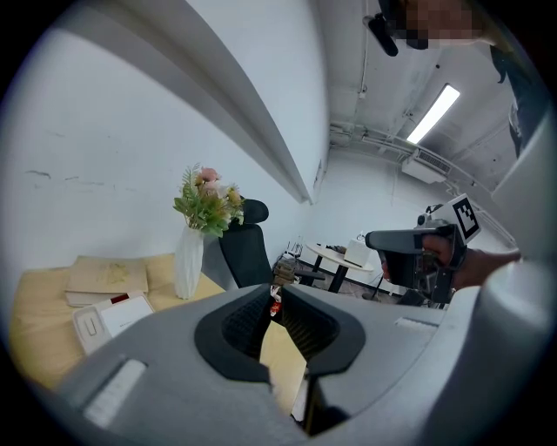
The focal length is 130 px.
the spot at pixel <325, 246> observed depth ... 173 cm
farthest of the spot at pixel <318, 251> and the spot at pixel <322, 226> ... The spot at pixel <322, 226>
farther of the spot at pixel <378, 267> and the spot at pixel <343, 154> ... The spot at pixel <343, 154>
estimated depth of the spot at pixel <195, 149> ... 44 cm
